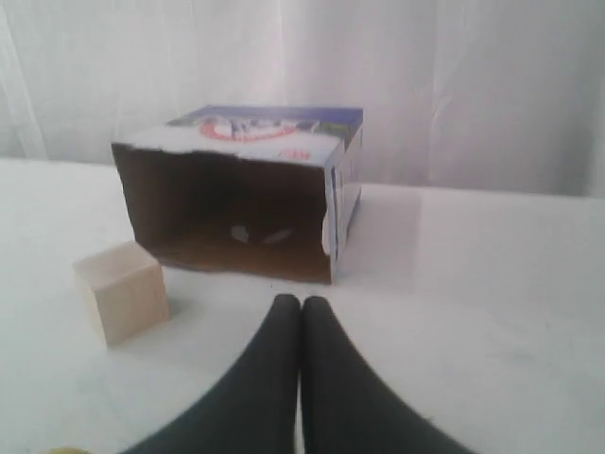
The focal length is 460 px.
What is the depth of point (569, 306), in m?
0.440
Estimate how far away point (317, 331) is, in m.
0.096
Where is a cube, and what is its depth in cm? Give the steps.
Pixel: (123, 290)
Edge pixels: (108, 249), (141, 332)
Apparent size = √((141 - 108)² + (332 - 249)²) = 89 px
Actual size ≈ 8.6 cm
Depth = focal length · actual size / apparent size = 460 · 8.6 / 89 = 44.4 cm
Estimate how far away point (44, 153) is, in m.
1.024
